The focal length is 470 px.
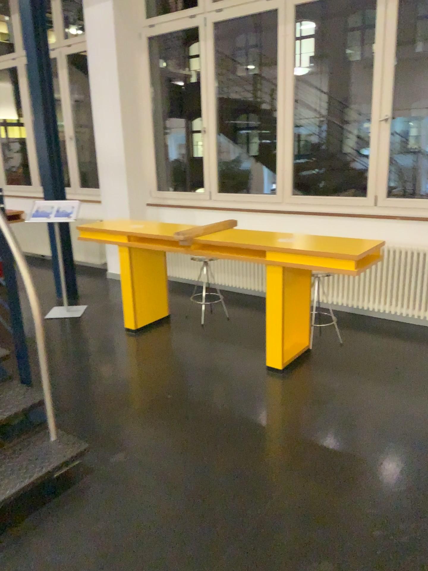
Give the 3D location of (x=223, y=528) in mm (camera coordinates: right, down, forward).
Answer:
(40, 1016, 1935)

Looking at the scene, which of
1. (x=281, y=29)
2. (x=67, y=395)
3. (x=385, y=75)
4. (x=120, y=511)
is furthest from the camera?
(x=281, y=29)

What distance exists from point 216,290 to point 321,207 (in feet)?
4.31

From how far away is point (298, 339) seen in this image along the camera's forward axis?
339 cm

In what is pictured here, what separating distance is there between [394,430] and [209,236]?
176cm

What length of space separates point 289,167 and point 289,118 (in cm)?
45

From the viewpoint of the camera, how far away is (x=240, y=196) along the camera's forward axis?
4.90 meters

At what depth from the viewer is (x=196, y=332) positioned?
4027mm

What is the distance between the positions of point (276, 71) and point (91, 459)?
12.2 feet

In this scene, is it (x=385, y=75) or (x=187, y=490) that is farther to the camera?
(x=385, y=75)

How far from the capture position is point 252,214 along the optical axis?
4.78m

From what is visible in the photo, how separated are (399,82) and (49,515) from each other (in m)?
3.86

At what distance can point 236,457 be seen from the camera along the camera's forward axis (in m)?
2.38

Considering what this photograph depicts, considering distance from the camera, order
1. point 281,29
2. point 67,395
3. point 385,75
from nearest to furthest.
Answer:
point 67,395 → point 385,75 → point 281,29

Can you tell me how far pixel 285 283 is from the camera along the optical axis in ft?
10.4

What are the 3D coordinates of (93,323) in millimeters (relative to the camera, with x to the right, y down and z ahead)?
(-1084, 401, 4309)

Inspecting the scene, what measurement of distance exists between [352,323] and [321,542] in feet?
7.89

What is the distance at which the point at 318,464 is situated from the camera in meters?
2.30

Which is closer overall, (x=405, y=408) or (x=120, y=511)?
(x=120, y=511)

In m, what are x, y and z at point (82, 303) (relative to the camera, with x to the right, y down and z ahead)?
(-1.35, 0.25, 4.90)

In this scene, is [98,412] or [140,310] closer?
[98,412]

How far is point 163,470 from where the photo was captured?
7.51 feet

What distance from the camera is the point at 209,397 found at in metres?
2.97
